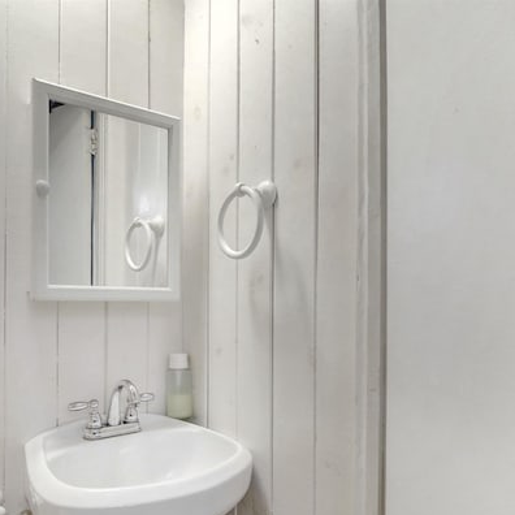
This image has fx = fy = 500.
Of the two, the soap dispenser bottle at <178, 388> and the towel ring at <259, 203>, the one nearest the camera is the towel ring.
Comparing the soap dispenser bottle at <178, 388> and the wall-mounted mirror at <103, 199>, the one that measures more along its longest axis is the wall-mounted mirror.
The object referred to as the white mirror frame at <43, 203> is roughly 0.427 m long.
